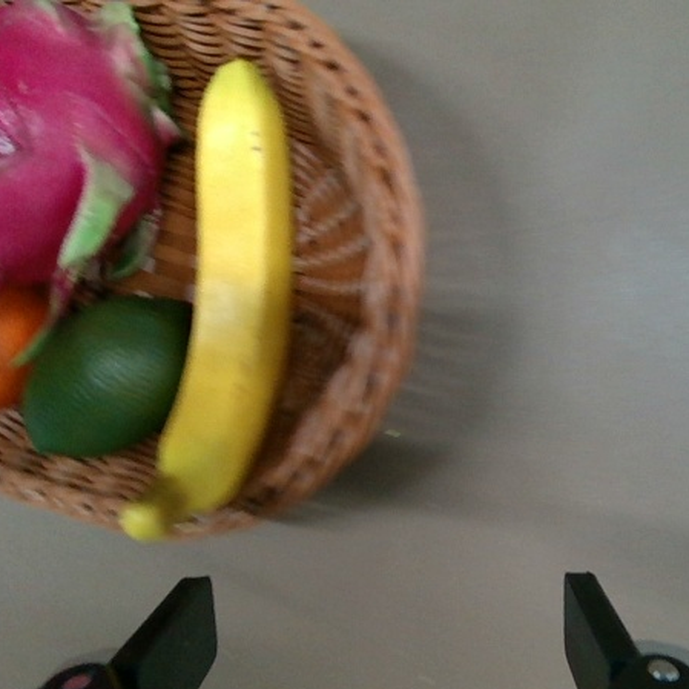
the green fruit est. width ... 6cm.
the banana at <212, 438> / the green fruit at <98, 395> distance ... 5cm.
